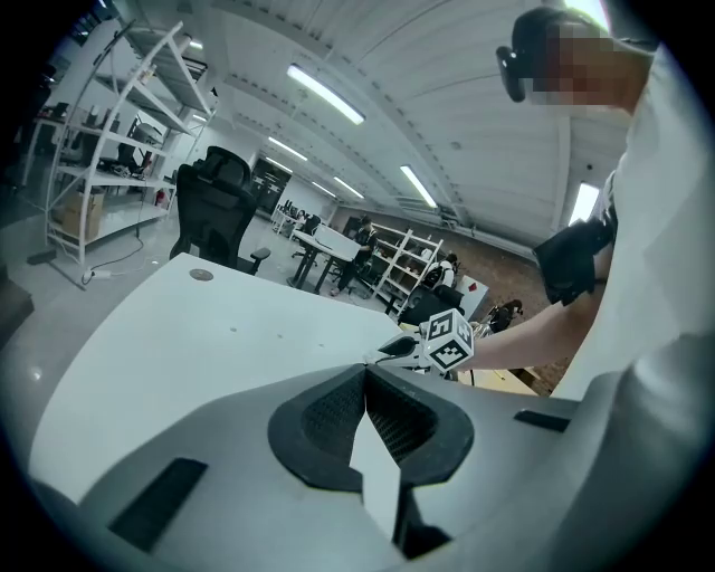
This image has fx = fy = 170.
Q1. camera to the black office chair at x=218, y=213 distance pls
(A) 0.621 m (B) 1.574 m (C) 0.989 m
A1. (A)

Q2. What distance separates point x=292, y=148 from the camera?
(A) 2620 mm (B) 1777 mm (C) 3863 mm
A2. (C)

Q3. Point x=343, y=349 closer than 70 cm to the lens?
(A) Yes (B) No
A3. (A)

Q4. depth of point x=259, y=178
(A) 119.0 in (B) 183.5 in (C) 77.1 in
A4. (B)

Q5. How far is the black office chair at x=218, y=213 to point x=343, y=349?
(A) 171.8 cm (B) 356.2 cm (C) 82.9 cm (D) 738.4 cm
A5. (C)

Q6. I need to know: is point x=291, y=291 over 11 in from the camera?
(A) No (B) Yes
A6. (B)

